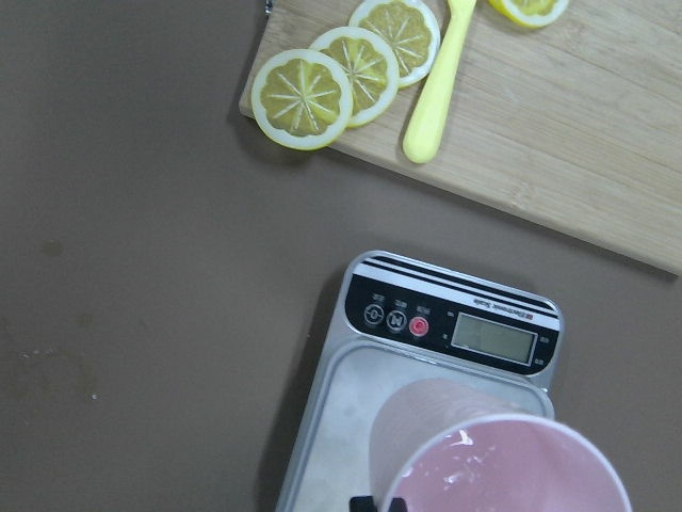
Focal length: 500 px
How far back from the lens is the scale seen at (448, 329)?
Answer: From where the picture was taken, the scale seen at (448, 329) is about 308 millimetres away.
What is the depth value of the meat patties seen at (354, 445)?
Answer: I can't find the meat patties in this picture.
